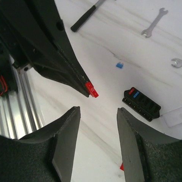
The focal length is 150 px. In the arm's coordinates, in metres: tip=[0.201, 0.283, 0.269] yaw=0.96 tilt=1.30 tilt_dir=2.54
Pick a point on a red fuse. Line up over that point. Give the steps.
Red fuse: at (92, 89)
Going straight down, the gripper lands at: (101, 140)
Error right in the image ~ -0.005 m
Error up in the image ~ 0.026 m
Image right, in the arm's axes = (cos(yaw), sin(yaw)) = (cos(0.96), sin(0.96)) = (0.574, 0.819)
Image up, in the arm's axes = (-sin(yaw), cos(yaw)) = (-0.819, 0.574)
Move = error right * image right + error up * image up = -0.005 * (0.574, 0.819) + 0.026 * (-0.819, 0.574) = (-0.024, 0.011) m
Goal = tip + move = (0.201, 0.283) + (-0.024, 0.011) = (0.177, 0.294) m
Distance to move = sqrt((-0.024)**2 + 0.011**2) = 0.026 m
Lined up already (within 0.02 m)? 0.026 >= 0.02, so no
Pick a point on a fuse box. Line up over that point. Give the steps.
Fuse box: at (141, 103)
Going straight down, the gripper lands at: (101, 140)
Error right in the image ~ 0.103 m
Error up in the image ~ 0.086 m
Image right, in the arm's axes = (cos(yaw), sin(yaw)) = (cos(0.96), sin(0.96)) = (0.574, 0.819)
Image up, in the arm's axes = (-sin(yaw), cos(yaw)) = (-0.819, 0.574)
Move = error right * image right + error up * image up = 0.103 * (0.574, 0.819) + 0.086 * (-0.819, 0.574) = (-0.011, 0.134) m
Goal = tip + move = (0.201, 0.283) + (-0.011, 0.134) = (0.190, 0.417) m
Distance to move = sqrt((-0.011)**2 + 0.134**2) = 0.134 m
Lined up already (within 0.02 m)? 0.134 >= 0.02, so no
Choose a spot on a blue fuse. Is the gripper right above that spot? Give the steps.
Blue fuse: at (119, 65)
Going straight down, the gripper lands at: (101, 140)
Error right in the image ~ 0.056 m
Error up in the image ~ 0.220 m
Image right, in the arm's axes = (cos(yaw), sin(yaw)) = (cos(0.96), sin(0.96)) = (0.574, 0.819)
Image up, in the arm's axes = (-sin(yaw), cos(yaw)) = (-0.819, 0.574)
Move = error right * image right + error up * image up = 0.056 * (0.574, 0.819) + 0.220 * (-0.819, 0.574) = (-0.148, 0.172) m
Goal = tip + move = (0.201, 0.283) + (-0.148, 0.172) = (0.053, 0.455) m
Distance to move = sqrt((-0.148)**2 + 0.172**2) = 0.227 m
Lined up (within 0.02 m)? 0.227 >= 0.02, so no
